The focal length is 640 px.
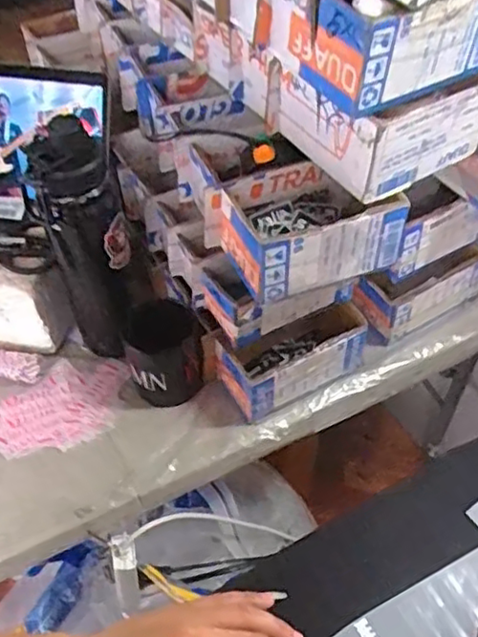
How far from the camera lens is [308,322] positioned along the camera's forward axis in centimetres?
76.2

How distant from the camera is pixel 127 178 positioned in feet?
2.562

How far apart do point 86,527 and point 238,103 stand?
0.470m

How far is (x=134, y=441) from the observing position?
2.309 feet

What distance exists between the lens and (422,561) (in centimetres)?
46.1

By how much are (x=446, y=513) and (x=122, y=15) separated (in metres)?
0.718

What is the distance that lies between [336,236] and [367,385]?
0.798ft

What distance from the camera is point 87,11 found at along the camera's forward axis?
0.902m

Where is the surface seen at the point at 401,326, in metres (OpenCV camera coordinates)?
(0.195, 0.011, 0.763)

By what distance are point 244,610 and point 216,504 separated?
393 mm

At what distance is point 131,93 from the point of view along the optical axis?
0.805m

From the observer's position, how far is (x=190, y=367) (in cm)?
74.5

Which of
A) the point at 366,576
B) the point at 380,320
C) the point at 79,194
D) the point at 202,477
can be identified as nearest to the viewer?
the point at 366,576

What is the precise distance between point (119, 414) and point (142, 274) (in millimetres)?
174

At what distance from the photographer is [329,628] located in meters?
0.433

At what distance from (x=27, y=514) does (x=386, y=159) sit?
1.577ft

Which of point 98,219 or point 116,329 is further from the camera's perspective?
point 116,329

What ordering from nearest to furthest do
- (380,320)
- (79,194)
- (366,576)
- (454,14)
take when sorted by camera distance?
(366,576) < (454,14) < (79,194) < (380,320)

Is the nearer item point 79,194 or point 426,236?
point 79,194

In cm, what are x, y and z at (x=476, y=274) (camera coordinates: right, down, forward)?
(29.3, -5.2, 78.7)

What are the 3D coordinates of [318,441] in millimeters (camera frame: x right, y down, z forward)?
(200, 311, 1566)

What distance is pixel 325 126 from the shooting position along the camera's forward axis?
1.926 ft
